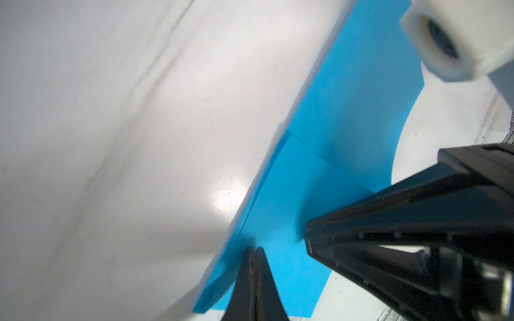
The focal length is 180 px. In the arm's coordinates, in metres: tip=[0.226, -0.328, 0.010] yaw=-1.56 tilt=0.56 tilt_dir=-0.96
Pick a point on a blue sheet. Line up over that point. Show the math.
Blue sheet: pixel (329, 165)
Spot straight below the gripper: (249, 255)
Offset right in the picture ~ 0.056 m
Offset up in the picture ~ 0.041 m
Picture right, in the arm's axes = (cos(yaw), sin(yaw)) = (cos(-1.56), sin(-1.56)) = (0.011, -1.000)
Picture up, in the arm's axes = (-sin(yaw), cos(yaw)) = (1.000, 0.011)
Move = offset right * picture right + offset up * picture up = 0.056 * (0.011, -1.000) + 0.041 * (1.000, 0.011) = (0.042, -0.056) m
Target = tip + move = (0.226, -0.328) + (0.042, -0.056) = (0.268, -0.384) m
Length of the move = sqrt(0.042**2 + (-0.056)**2) = 0.070 m
Lined up before moving (within 0.02 m)? 0.070 >= 0.02, so no
